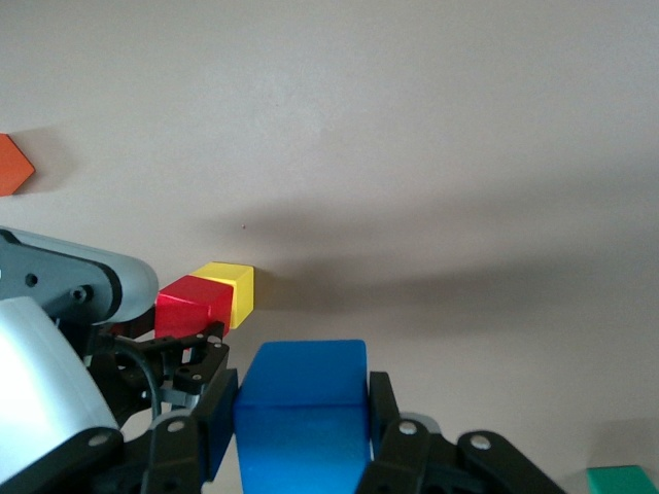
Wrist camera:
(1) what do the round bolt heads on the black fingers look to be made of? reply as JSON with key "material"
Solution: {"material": "metal"}
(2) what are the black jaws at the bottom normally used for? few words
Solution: gripping and holding objects
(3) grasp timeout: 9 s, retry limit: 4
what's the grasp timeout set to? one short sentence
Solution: The grasp timeout is 9 s.
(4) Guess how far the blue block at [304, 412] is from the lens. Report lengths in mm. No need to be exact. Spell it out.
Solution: One hundred thirty-six millimetres
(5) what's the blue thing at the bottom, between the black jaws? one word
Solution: block
